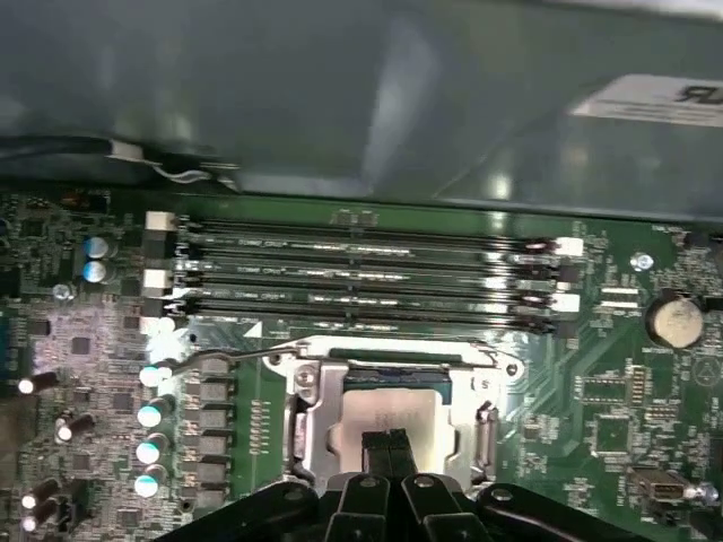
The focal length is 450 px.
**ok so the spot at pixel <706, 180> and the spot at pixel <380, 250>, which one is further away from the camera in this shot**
The spot at pixel <380, 250>

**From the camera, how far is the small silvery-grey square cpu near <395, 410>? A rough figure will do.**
17 cm

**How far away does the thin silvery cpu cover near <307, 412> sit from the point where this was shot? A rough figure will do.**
17 cm

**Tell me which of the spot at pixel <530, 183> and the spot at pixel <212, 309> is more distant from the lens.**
The spot at pixel <212, 309>

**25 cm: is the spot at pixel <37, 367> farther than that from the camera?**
No

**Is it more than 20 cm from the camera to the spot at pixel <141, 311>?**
No

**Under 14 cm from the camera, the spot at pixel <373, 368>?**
No

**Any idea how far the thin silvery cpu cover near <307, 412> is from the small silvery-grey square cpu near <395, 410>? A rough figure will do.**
3 cm

